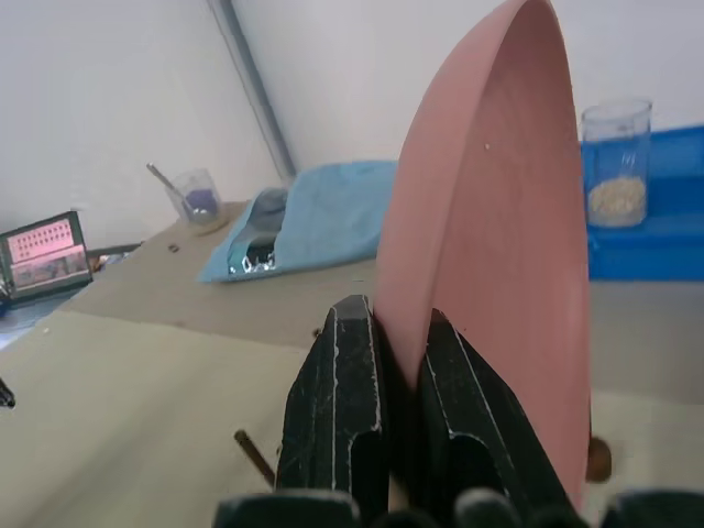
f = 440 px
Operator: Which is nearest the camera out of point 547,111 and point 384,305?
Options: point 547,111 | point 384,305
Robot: point 384,305
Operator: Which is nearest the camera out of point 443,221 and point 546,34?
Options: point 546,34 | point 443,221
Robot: point 443,221
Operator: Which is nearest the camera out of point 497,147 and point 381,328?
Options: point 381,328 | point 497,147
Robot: point 381,328
